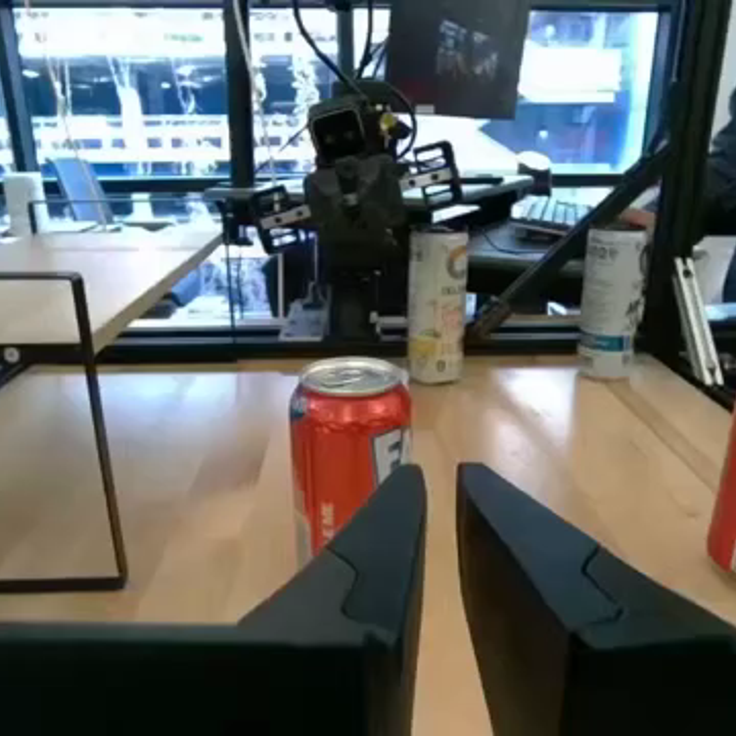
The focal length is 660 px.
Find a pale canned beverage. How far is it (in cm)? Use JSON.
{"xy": [438, 246], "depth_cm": 62.4}
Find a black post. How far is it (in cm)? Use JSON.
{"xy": [25, 133], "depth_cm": 311.8}
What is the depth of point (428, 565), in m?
0.391
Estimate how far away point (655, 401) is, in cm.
63.3
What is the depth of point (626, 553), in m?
0.402
